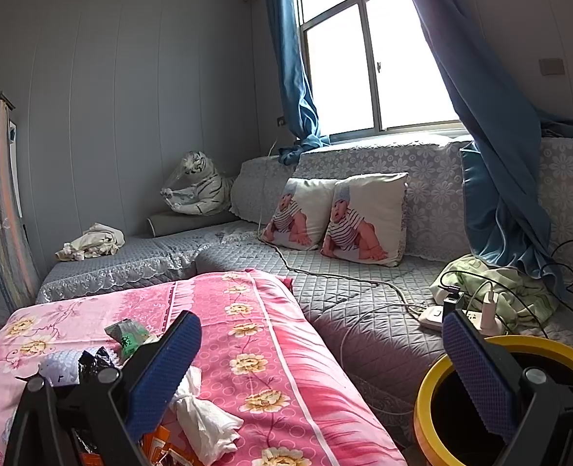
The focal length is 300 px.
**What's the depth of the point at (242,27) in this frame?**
~2.54 m.

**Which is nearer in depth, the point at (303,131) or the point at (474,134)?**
The point at (474,134).

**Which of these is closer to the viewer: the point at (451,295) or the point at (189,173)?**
The point at (451,295).

